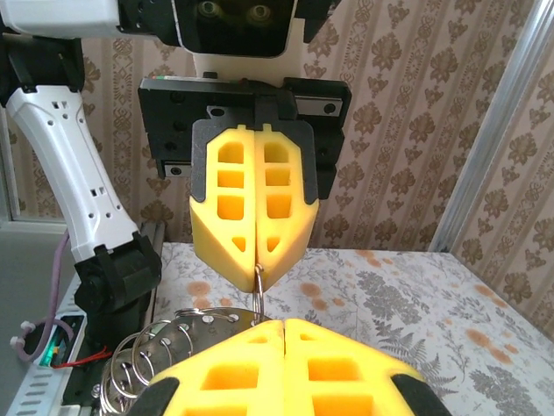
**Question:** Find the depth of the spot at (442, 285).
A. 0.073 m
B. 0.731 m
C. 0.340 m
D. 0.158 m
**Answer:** B

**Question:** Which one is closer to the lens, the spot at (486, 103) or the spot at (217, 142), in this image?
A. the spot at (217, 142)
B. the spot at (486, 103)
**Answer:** A

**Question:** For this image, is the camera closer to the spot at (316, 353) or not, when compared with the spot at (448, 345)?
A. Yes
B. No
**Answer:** A

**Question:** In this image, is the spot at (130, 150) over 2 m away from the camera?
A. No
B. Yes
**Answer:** A

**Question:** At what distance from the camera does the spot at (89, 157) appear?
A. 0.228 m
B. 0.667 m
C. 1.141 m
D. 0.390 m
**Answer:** D

